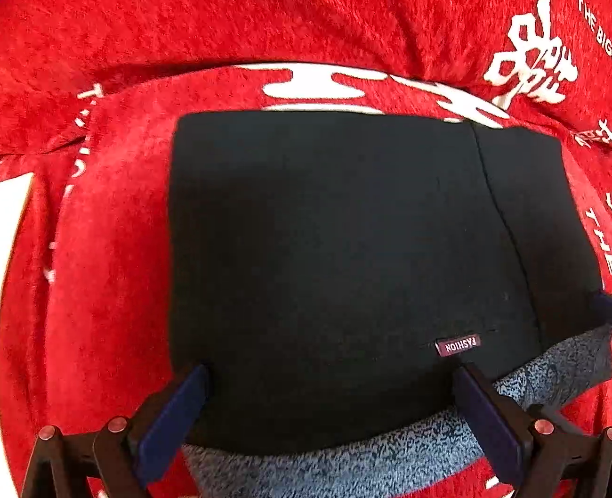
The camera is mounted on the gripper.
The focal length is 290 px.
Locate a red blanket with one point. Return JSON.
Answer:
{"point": [106, 288]}
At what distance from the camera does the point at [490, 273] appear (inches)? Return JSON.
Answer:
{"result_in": 4.6}
